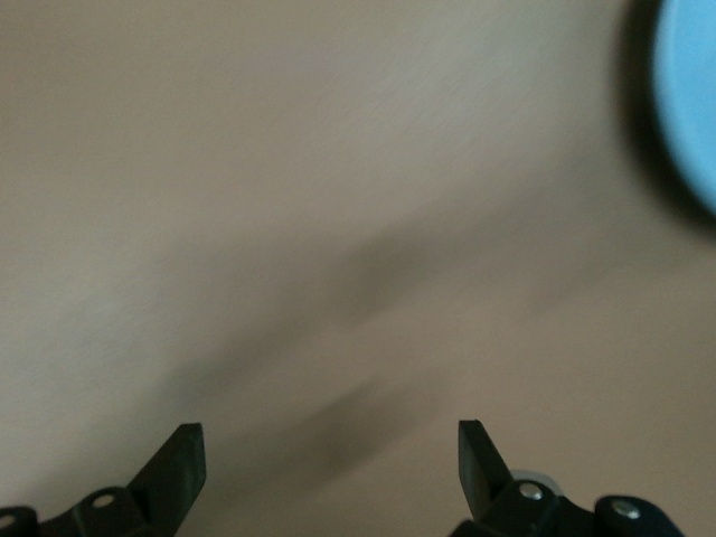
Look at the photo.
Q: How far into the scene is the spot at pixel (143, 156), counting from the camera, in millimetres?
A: 223
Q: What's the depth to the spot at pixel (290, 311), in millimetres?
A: 238
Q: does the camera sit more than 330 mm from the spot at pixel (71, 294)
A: Nope
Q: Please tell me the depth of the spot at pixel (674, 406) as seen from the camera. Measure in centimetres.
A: 25.4
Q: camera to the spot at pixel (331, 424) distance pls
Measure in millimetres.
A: 250
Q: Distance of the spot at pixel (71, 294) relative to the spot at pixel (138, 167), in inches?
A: 3.2
